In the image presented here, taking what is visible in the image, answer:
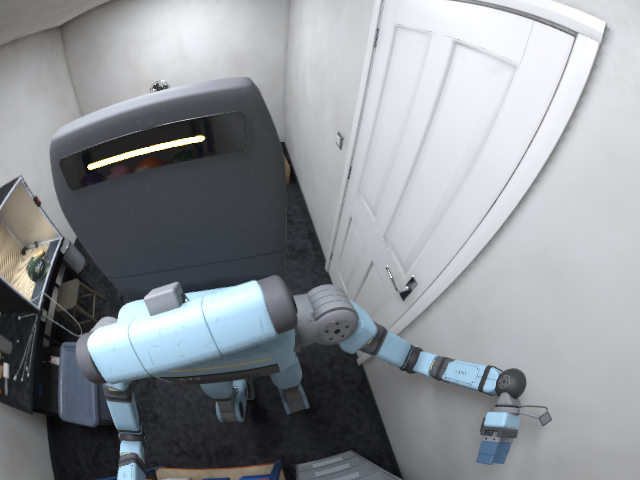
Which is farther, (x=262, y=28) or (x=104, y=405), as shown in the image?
(x=262, y=28)

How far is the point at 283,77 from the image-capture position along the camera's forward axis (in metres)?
2.63

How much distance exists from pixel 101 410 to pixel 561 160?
2.29 m

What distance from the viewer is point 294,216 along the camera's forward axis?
254.1 cm

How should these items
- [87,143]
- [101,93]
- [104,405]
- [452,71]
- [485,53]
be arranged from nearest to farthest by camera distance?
[87,143]
[485,53]
[452,71]
[104,405]
[101,93]

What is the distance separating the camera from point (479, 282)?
1.889ft

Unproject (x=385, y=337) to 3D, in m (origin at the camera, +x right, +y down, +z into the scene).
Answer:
(0.175, 0.261, 0.610)

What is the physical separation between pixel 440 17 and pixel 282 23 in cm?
258.0

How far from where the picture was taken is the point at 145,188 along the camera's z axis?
1.004 feet

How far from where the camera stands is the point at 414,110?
0.71 m

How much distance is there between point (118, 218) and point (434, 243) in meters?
0.84

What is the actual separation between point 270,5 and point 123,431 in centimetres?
352.3

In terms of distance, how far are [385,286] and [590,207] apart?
957 millimetres

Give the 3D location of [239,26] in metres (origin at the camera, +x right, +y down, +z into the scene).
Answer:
(-0.912, -2.419, 1.952)

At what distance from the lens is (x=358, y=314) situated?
1.777 ft

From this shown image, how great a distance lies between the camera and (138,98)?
236 mm

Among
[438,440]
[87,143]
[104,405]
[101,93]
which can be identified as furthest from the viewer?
[101,93]

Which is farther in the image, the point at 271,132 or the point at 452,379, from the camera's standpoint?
the point at 452,379

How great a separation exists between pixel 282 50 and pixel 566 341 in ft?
11.05

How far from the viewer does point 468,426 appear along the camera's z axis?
58.2cm

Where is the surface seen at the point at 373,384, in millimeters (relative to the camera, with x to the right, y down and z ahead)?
(359, 971, 1438)

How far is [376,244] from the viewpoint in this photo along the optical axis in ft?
3.88
